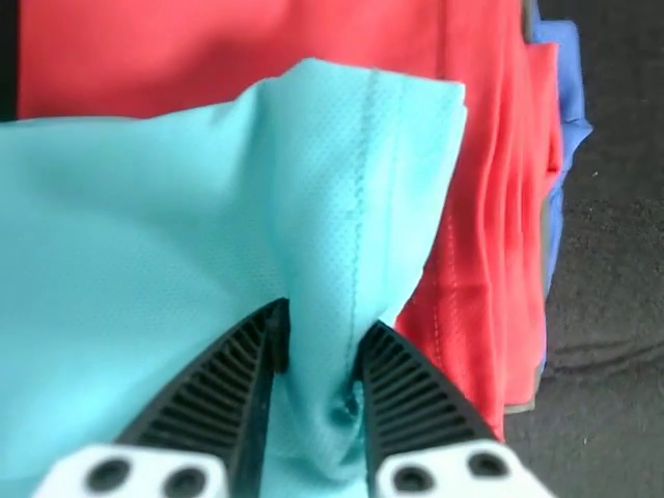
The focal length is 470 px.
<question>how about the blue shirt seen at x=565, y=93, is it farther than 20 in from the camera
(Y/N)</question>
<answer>N</answer>
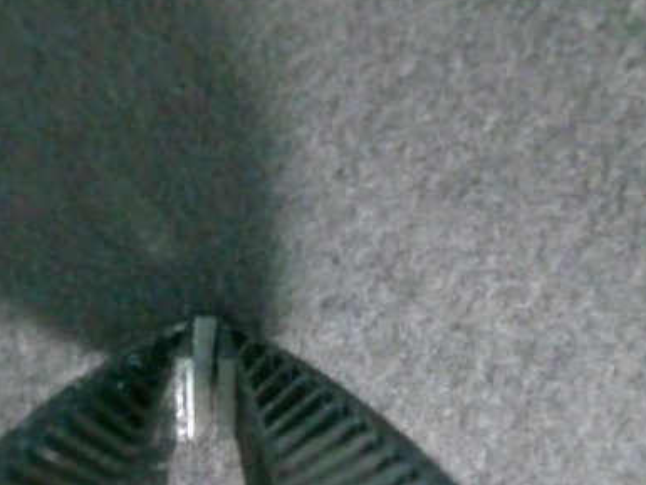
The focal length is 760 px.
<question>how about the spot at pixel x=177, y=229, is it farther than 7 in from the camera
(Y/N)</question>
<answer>N</answer>
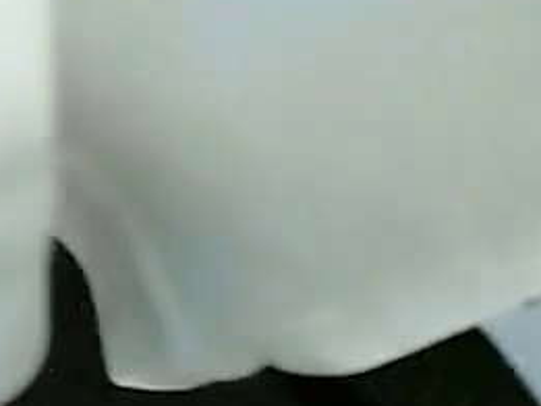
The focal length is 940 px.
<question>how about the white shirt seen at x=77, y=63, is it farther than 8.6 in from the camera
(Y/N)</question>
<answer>N</answer>
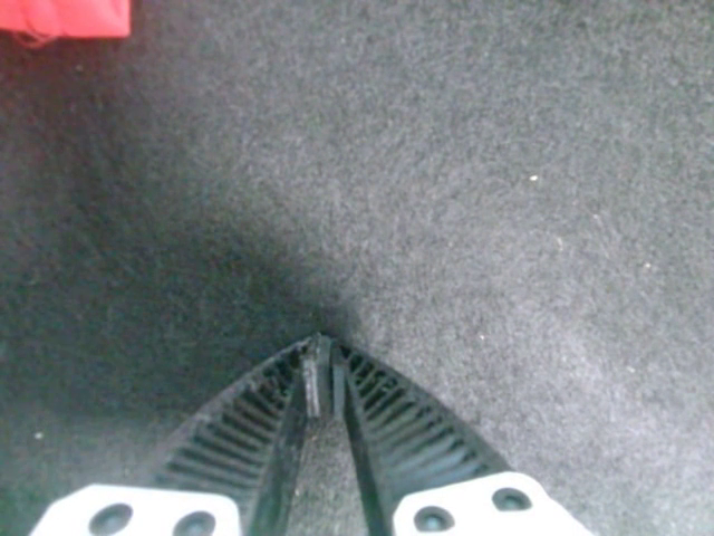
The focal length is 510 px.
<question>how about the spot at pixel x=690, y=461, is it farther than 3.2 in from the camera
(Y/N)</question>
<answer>Y</answer>
